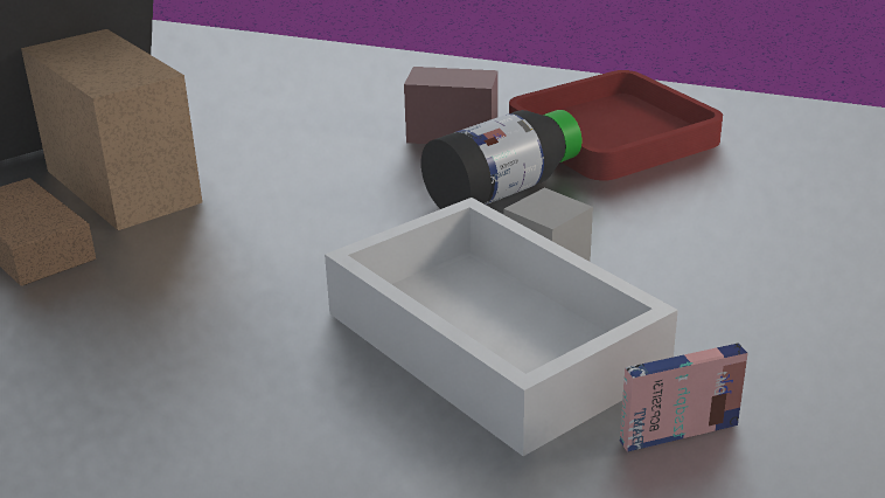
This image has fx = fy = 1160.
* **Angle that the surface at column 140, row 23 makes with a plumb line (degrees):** 22°
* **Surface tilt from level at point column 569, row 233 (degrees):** 90°
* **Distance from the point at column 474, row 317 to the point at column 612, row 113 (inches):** 10.6 inches
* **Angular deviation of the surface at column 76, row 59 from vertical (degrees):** 90°
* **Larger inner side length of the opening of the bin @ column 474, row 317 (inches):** 5.0 inches
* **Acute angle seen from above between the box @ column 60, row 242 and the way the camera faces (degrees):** 39°
